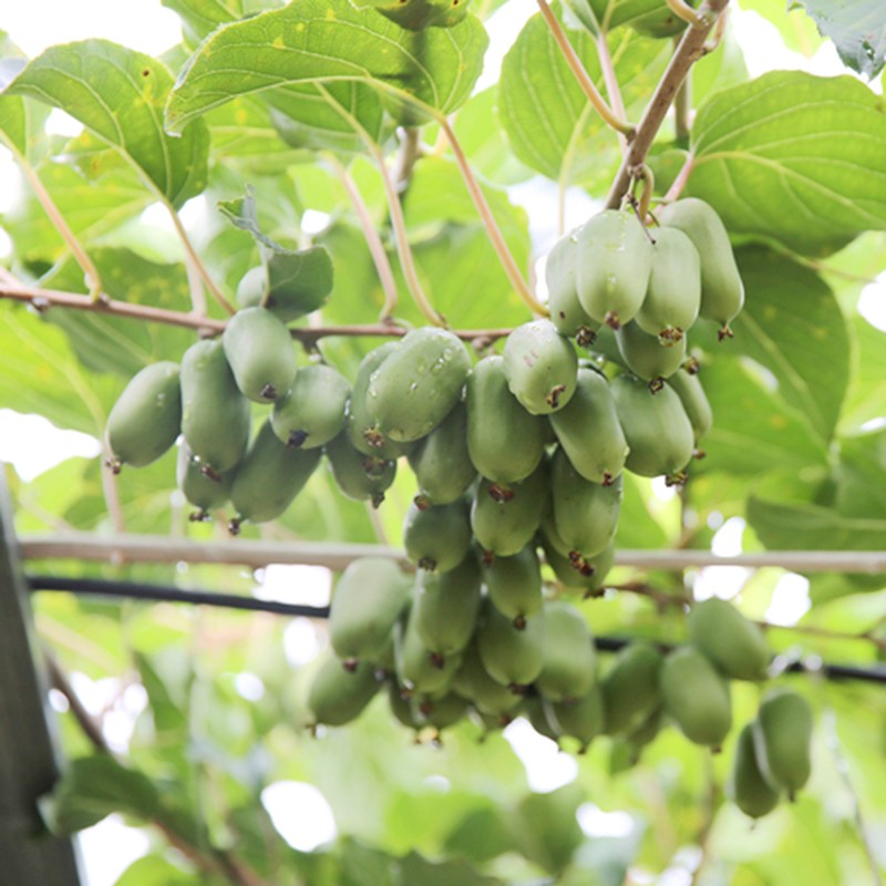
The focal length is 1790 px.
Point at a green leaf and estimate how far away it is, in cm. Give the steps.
Location: (122, 109)
Opposite edges: (47, 51), (204, 175)
Span in the image = √((204 - 47)² + (175 - 51)²) = 200 px
Actual span ≈ 5.3 cm
Distance from the camera = focal length · actual span / span in the image = 1790 · 5.3 / 200 = 47.4 cm
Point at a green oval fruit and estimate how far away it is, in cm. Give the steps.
Location: (213, 409)
Opposite edges: (202, 341), (223, 473)
Span in the image = √((223 - 202)² + (473 - 341)²) = 134 px
Actual span ≈ 3.2 cm
Distance from the camera = focal length · actual span / span in the image = 1790 · 3.2 / 134 = 42.7 cm
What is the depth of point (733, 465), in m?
0.60
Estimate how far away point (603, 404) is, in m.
0.40
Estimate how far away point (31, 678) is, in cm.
55.8
